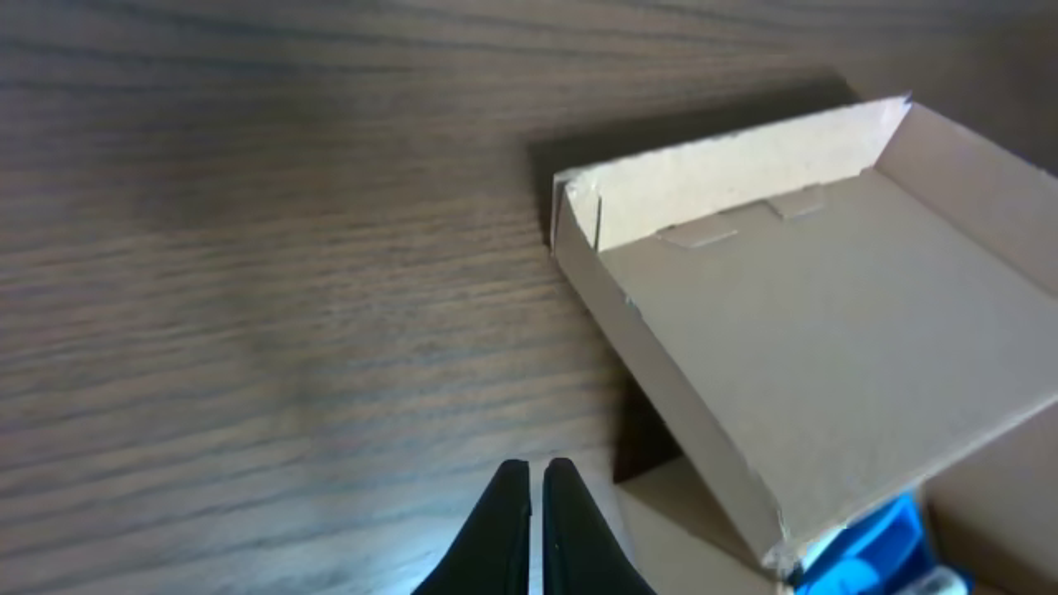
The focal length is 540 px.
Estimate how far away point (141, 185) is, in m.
0.186
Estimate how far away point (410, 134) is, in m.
0.219
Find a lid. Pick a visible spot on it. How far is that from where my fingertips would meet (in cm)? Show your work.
Where the fingertips would meet: at (527, 488), depth ≈ 9.5 cm
Lid: at (827, 314), depth ≈ 21.3 cm
Ahead = object depth − fingertip depth = 21.3 − 9.5 = 11.8 cm
Right of the fingertips ≈ 11.8 cm
Down from the fingertips ≈ -2.7 cm
Distance = √(ahead² + right² + down²) = √(11.8² + 11.8² + (-2.7)²) = 16.9 cm
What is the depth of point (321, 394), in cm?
20.3
